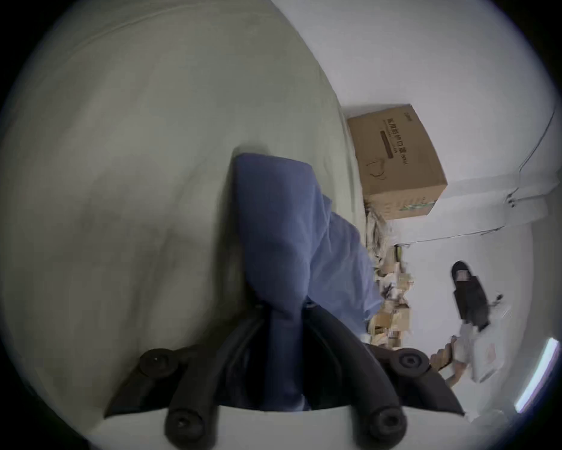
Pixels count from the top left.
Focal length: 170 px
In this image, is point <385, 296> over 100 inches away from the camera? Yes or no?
No

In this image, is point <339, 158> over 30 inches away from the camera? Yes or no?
No

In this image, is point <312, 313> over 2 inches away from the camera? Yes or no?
Yes

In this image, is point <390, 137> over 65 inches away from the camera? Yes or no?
No

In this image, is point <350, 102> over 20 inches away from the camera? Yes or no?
Yes

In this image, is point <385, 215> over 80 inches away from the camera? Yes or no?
No

